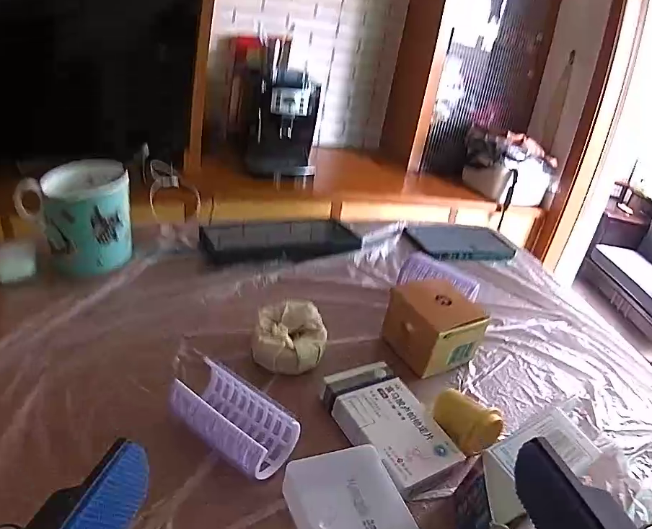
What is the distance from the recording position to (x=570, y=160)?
160.3 cm

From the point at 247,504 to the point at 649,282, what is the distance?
2.471 metres

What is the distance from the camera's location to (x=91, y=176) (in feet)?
1.255

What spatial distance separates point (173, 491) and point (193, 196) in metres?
1.132

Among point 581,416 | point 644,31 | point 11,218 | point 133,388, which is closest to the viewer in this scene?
point 133,388

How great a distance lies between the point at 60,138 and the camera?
3.959 ft

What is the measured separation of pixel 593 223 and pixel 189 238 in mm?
1890

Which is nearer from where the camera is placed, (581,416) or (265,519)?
(265,519)

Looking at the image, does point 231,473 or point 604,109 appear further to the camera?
point 604,109

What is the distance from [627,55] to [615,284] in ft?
4.046

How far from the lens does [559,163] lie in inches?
65.49

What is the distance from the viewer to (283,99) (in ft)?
4.356

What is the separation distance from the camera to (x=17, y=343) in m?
0.274

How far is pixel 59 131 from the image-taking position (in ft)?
3.911

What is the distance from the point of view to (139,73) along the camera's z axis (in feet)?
3.910

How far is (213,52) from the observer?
154.6 centimetres

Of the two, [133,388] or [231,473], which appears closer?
[231,473]

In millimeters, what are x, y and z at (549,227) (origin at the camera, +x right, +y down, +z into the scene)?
(953, -183, 1730)

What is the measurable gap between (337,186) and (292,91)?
0.351 metres

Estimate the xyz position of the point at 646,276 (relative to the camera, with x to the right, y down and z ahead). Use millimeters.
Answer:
(1767, 3, 1983)

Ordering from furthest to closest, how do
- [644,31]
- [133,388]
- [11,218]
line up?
[644,31] > [11,218] > [133,388]

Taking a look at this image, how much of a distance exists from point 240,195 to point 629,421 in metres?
1.165

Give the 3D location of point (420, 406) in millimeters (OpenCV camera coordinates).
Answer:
(61, 91, 270)
